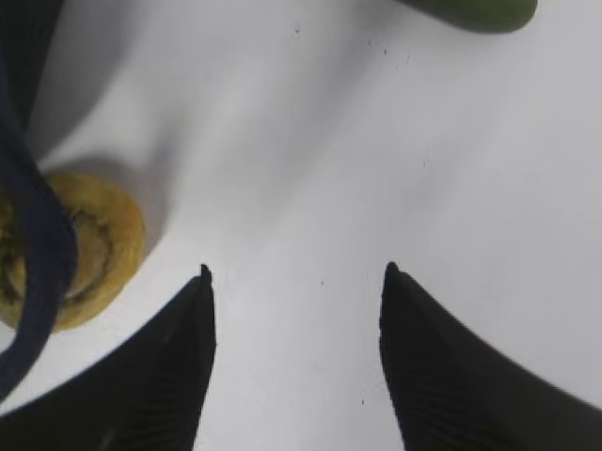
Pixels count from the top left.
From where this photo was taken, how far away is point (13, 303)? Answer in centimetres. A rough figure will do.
about 18 cm

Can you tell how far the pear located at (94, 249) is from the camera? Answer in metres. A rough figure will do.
about 0.20 m

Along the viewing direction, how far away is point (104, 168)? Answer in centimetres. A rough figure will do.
about 24 cm

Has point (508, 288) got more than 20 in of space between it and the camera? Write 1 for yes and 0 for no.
0

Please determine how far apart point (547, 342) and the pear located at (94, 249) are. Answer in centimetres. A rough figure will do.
about 26 cm

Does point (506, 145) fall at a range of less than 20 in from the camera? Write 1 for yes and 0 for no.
1

